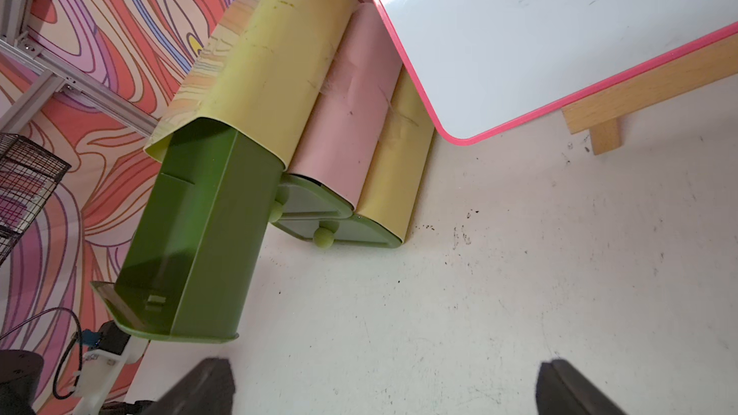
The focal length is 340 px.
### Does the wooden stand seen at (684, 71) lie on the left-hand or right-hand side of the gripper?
right

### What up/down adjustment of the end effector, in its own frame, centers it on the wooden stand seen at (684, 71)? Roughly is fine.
up: 2 inches

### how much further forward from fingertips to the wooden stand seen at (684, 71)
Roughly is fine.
6 inches

